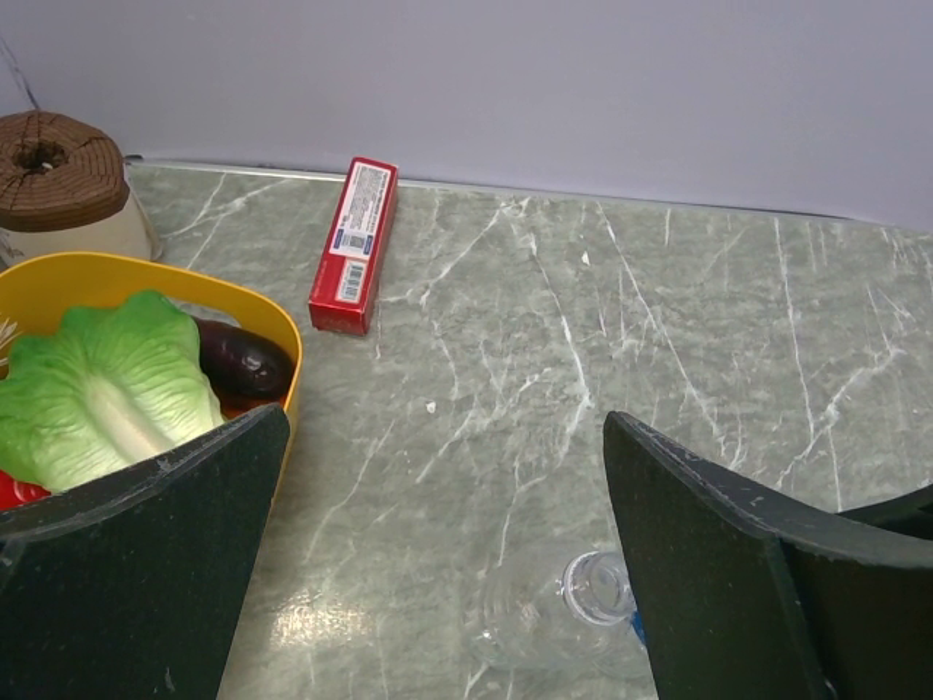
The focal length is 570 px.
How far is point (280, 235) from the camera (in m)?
0.568
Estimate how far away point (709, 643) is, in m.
0.083
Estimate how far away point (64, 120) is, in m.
0.452
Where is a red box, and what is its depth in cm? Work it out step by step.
Position in the image: (344, 290)
Opposite edges: (327, 239), (383, 254)
Apparent size = sqrt((383 - 327)^2 + (254 - 239)^2) = 58 px
Physical size ≈ 5.3 cm
Distance from the camera = focal length * physical size / apparent size = 570 * 5.3 / 58 = 52.1 cm
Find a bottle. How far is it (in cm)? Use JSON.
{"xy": [535, 623], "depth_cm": 39.3}
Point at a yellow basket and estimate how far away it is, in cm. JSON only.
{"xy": [47, 285], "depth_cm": 37.9}
